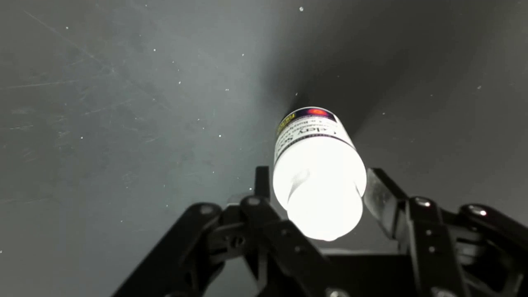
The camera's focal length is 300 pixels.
Before I do anything, I need to know how wide the bottle is.
=> Looks like 5.4 cm.
Distance of the bottle from the lens?
=> It's 16.6 cm away.
